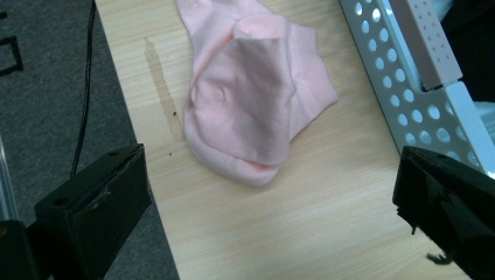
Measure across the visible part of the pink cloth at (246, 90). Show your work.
Real span ≈ 11.4 cm
Edges: (191, 94), (332, 86)
Span in pixels = √((332 − 191)² + (94 − 86)²) = 141 px
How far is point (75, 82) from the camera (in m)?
0.822
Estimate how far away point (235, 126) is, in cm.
19.2
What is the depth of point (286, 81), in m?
0.167
